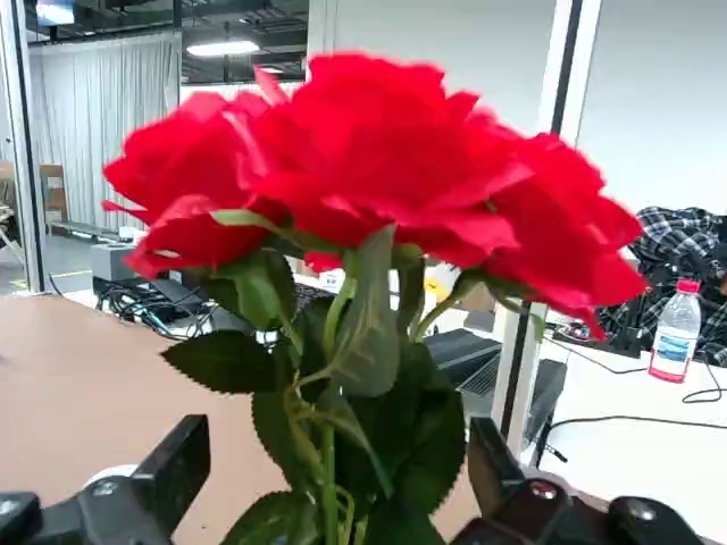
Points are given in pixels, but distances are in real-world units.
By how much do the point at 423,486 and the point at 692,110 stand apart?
345.6 centimetres

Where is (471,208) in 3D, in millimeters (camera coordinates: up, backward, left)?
(17, -108, -26)

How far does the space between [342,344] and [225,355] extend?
0.042 meters

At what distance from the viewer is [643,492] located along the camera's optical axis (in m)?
0.548

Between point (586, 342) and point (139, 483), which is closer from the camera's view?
point (139, 483)

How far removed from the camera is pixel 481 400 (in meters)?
0.653

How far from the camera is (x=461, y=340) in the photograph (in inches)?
35.15

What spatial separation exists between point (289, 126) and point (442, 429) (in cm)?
9.7

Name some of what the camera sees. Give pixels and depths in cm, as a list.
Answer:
- green stems (329, 468): 13.4 cm

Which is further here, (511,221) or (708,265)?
(708,265)

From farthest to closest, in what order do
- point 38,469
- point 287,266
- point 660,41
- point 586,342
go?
point 660,41, point 586,342, point 38,469, point 287,266

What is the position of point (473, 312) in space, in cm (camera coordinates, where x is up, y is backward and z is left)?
(-9.9, -128.3, -31.3)

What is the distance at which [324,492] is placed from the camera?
134mm

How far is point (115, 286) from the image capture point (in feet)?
3.600

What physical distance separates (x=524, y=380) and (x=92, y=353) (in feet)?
2.423

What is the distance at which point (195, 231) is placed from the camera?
110 millimetres

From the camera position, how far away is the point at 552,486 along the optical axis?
0.310ft

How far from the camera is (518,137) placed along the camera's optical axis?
10.9 cm
